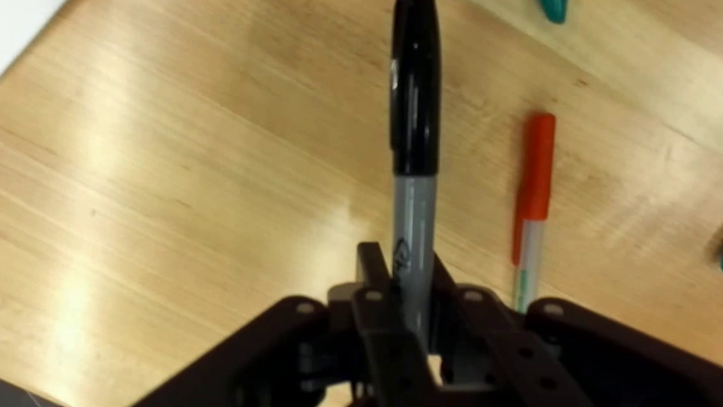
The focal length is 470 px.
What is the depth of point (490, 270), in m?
0.213
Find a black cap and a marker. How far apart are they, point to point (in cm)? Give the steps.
Black cap: pixel (416, 29), depth ≈ 12.8 cm
Marker: pixel (535, 184), depth ≈ 18.7 cm
Difference in the image plane ≈ 7.1 cm
Depth difference = 18.7 − 12.8 = 5.9 cm
Total distance = √(difference in the image plane² + depth difference²) = √(7.1² + 5.9²) = 9.2 cm
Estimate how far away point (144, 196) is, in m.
0.211
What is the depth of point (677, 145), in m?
0.188
